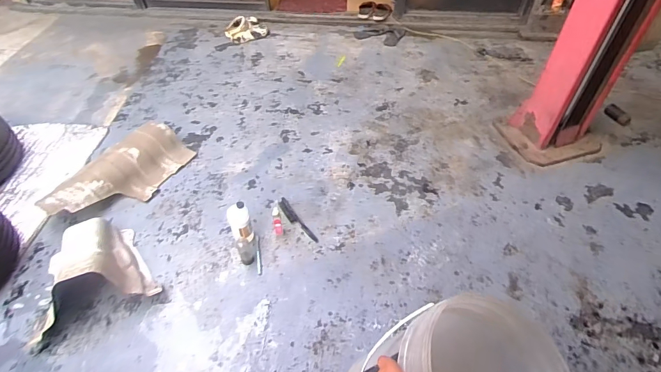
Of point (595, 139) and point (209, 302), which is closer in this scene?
point (209, 302)

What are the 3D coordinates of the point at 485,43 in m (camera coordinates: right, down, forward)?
(0.996, -0.914, 2.558)

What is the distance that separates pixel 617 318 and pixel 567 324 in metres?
0.18

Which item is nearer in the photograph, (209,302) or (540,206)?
(209,302)

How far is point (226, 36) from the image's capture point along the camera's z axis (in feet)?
8.79

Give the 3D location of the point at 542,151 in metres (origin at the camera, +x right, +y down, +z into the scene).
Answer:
(1.040, -0.171, 1.955)

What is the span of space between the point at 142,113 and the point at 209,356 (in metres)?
1.42

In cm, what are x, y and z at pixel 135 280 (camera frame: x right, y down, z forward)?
(-73.9, 35.7, 150.7)

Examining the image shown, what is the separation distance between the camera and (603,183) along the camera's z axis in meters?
1.80

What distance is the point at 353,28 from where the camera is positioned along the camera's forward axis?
8.955ft

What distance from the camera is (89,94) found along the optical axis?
2.51 metres

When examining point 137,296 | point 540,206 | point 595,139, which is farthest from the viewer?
point 595,139

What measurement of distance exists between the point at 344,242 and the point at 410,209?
1.099 feet

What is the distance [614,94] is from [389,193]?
1.40 metres

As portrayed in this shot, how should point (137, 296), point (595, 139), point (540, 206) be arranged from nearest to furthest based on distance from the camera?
point (137, 296), point (540, 206), point (595, 139)

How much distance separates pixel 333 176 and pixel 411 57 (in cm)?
110.1

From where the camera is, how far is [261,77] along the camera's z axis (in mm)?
2421

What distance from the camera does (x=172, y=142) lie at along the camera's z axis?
1976mm

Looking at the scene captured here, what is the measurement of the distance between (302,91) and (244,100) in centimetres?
33.6

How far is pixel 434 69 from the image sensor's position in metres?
2.46

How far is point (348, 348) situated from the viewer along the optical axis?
1.39 metres

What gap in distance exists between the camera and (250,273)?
1.57 m
